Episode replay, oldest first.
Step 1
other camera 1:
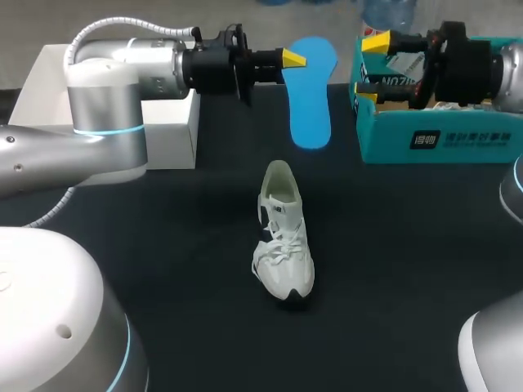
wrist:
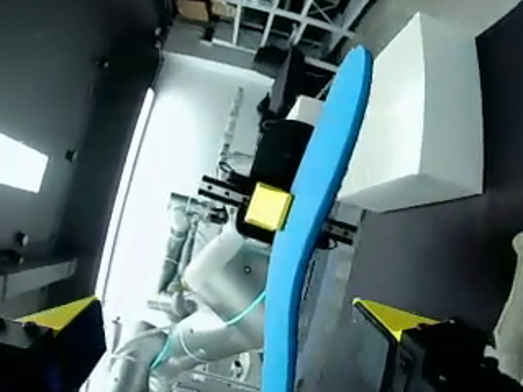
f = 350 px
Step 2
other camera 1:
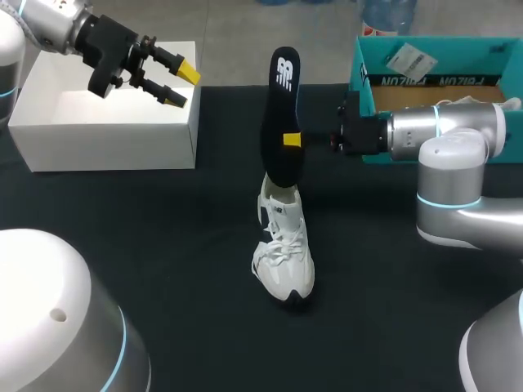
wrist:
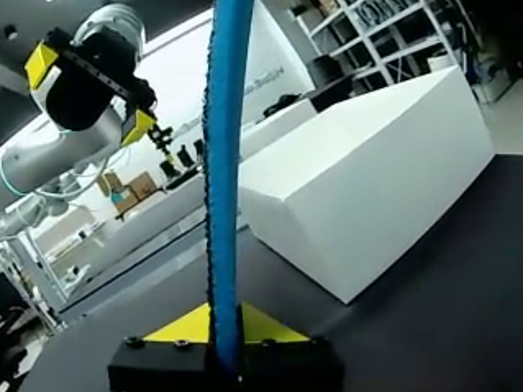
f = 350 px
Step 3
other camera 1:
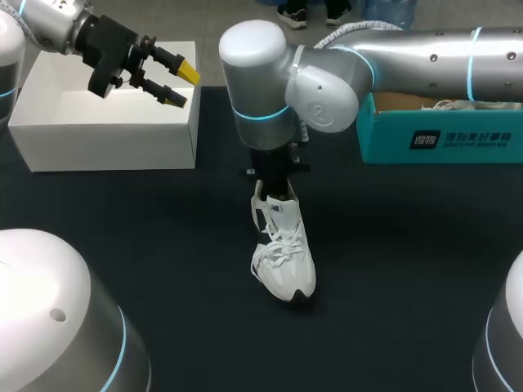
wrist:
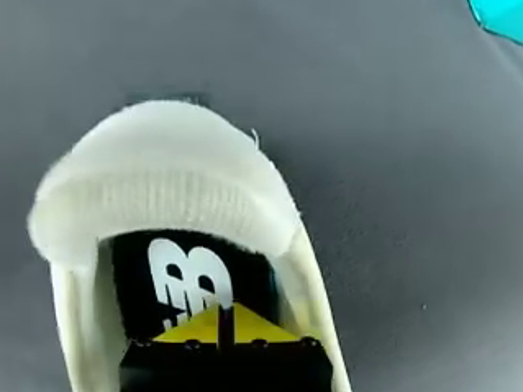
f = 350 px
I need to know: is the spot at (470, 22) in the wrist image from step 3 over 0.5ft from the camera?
yes
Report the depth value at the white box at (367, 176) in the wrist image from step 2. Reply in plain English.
Depth: 1.1ft.
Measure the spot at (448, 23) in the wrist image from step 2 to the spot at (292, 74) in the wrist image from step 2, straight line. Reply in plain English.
Estimated: 8.7ft.
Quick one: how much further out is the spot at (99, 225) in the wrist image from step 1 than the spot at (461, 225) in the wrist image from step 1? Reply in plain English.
That's about 13.4ft.
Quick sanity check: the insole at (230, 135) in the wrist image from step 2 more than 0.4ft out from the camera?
no
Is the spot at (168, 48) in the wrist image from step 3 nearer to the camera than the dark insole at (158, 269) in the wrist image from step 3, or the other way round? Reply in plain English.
The dark insole at (158, 269) in the wrist image from step 3.
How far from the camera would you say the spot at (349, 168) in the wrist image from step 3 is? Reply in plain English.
Around 0.6ft.
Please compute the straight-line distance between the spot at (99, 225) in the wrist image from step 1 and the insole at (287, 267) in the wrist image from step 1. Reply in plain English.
The distance is about 16.6ft.
